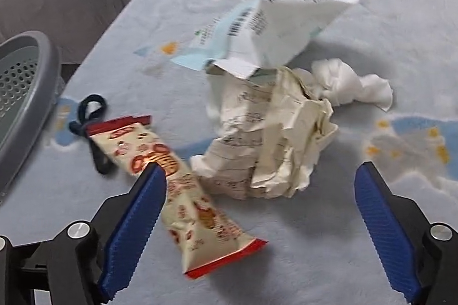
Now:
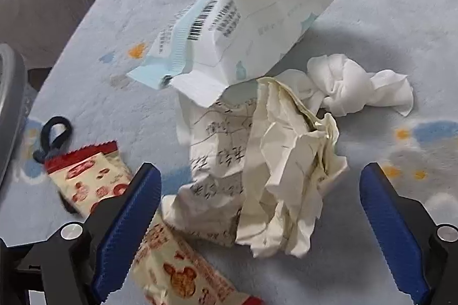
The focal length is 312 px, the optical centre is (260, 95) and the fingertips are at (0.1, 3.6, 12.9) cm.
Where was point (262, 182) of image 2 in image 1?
[275, 135]
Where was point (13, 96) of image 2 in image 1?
[48, 77]
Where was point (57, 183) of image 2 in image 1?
[97, 143]
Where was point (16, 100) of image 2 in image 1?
[50, 81]
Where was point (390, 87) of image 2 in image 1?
[374, 87]
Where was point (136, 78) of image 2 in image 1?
[180, 62]
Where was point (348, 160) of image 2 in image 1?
[339, 130]
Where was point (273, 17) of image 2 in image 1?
[289, 26]
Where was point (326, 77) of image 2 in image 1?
[326, 74]
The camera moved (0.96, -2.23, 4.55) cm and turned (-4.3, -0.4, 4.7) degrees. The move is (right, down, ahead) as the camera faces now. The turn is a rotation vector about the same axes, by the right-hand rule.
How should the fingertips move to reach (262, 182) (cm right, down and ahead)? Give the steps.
Same point in image 1: (275, 135)
Lens distortion: small
Corrected for the turn = (275, 135) rotated by (4.3, 0.4, -4.7) degrees = (279, 110)
Shift in y = 110 - 182 = -72 px
Pixels from centre = 110 - 95 = 15 px
Depth = (focal length * move down - pixels from centre * move ahead) / shift = (312 * (-2.23) - 15 * 4.55) / (-72) = (-695.76 - 68.25) / (-72) = -764.01 / (-72) = 10.6 cm
Right of the camera = (x - centre x) * depth / focal length = (262 - 260) * 10.6 / 312 = 0.1 cm
Down from the camera = (y - centre y) * depth / focal length = (182 - 95) * 10.6 / 312 = 3.0 cm
Offset = (right, down, depth) - fingertips = (0.1, 3.0, 10.6) - (0.1, 3.6, 12.9) = (0.0, -0.6, -2.3) cm
Is that point where the fingertips would close? maybe
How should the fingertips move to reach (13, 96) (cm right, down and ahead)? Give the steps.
Same point in image 1: (48, 77)
Lens distortion: too large to triangulate
Depth: about 21.0 cm
Right of the camera: about -21.7 cm
Down from the camera: about 0.1 cm
Offset = (right, down, depth) - fingertips = (-21.7, 0.1, 21.0) - (0.1, 3.6, 12.9) = (-21.8, -3.5, 8.1) cm
Is that point where the fingertips would close? no
